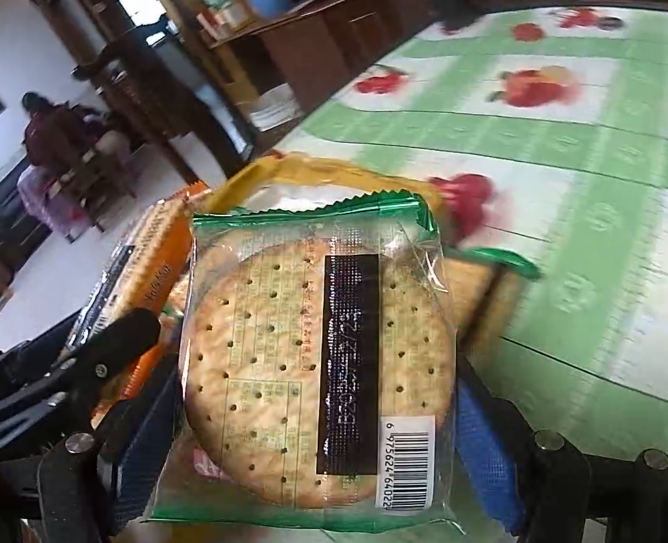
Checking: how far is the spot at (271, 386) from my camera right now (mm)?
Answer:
101 mm, roughly.
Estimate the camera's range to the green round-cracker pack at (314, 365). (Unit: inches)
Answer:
Estimated at 4.0 in.
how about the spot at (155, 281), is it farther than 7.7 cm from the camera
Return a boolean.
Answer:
true
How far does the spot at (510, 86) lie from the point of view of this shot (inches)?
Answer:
It's roughly 13.3 in from the lens.
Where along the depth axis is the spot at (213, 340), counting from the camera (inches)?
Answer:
4.2 in, roughly.
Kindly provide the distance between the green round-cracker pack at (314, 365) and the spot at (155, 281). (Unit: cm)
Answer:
Approximately 11.1 cm.
